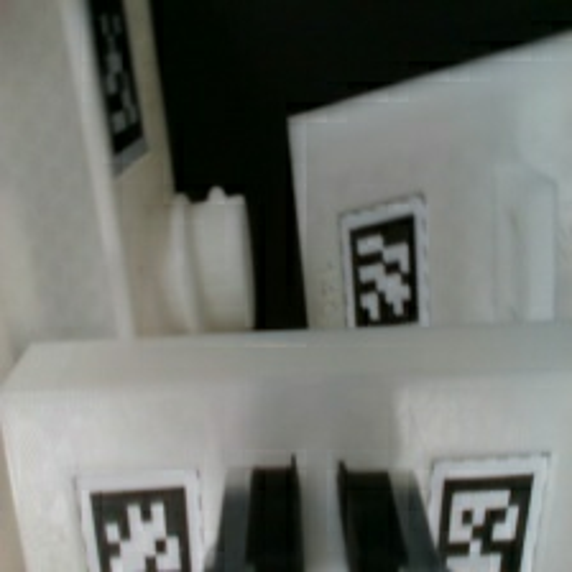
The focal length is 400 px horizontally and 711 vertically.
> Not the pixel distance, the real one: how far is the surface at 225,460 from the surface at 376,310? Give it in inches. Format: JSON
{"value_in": 2.6}
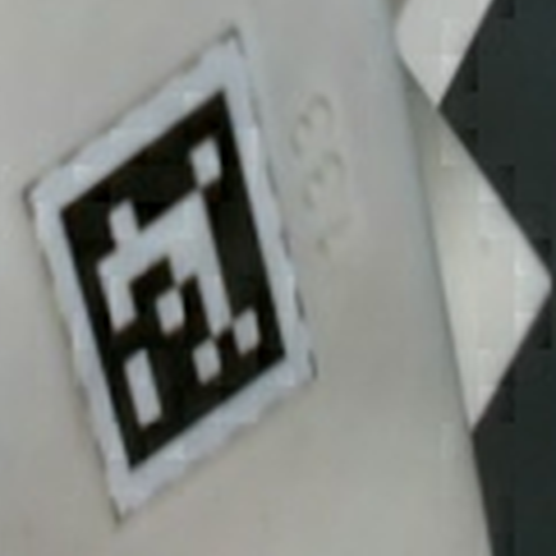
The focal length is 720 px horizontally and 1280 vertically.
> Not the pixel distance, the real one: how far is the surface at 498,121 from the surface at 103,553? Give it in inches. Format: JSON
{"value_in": 8.3}
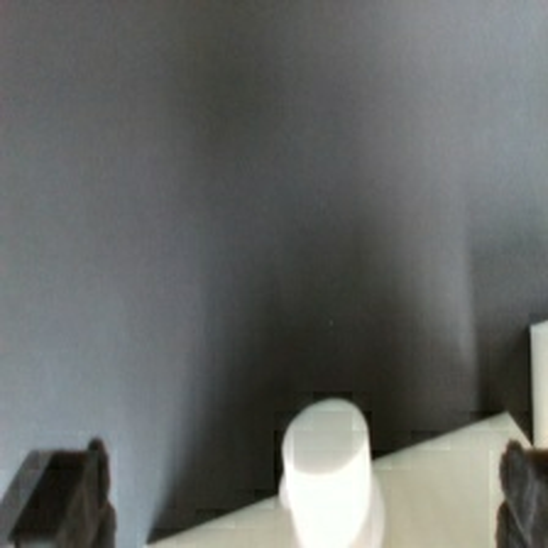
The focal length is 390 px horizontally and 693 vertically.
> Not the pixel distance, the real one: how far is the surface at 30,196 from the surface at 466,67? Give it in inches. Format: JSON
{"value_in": 4.9}
